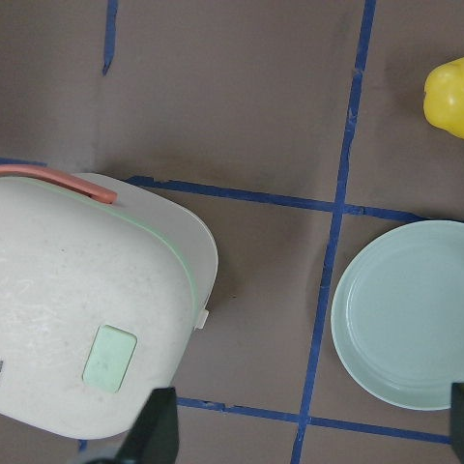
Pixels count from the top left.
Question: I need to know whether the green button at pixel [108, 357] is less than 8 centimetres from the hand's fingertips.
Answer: no

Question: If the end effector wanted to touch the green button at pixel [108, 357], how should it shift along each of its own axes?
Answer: 12.3 centimetres to the left; 3.5 centimetres down; 13.0 centimetres forward

